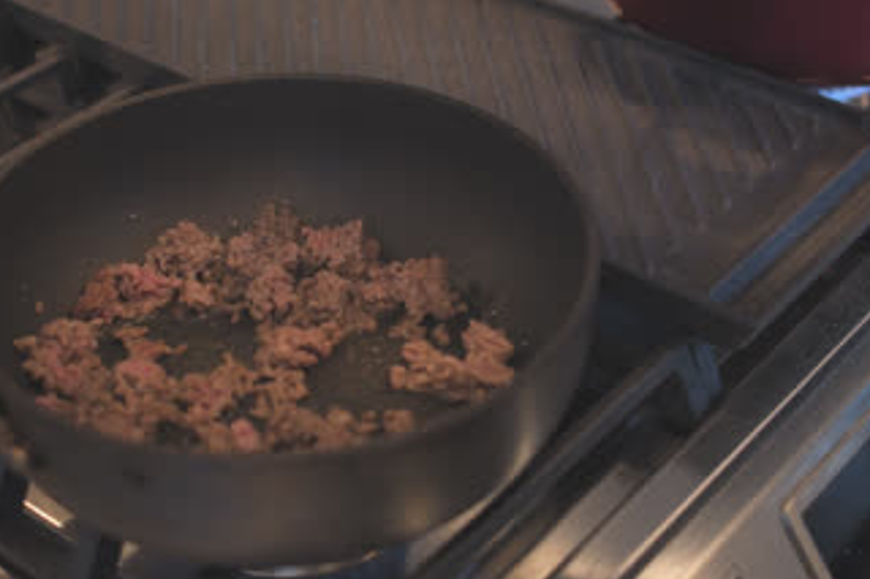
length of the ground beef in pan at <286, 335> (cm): 20.0
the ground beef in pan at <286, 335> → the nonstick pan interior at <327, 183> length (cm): 9.1
